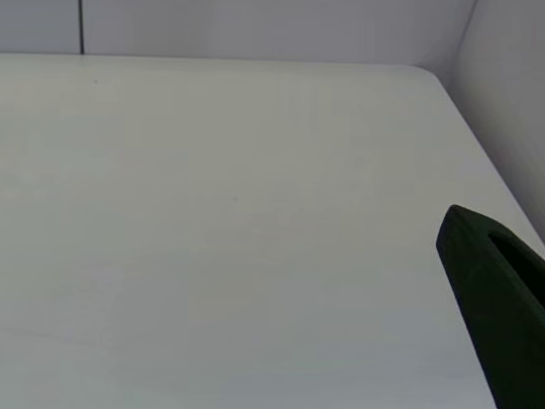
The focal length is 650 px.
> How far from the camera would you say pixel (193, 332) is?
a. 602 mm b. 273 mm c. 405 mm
c. 405 mm
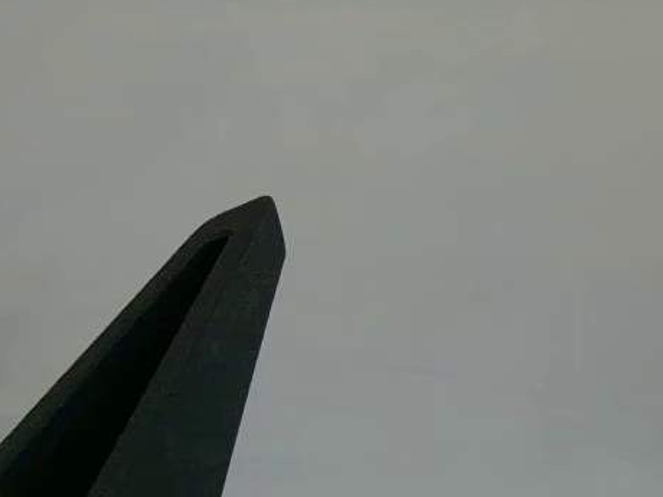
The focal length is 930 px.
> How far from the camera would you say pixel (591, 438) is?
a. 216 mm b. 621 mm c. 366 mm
c. 366 mm
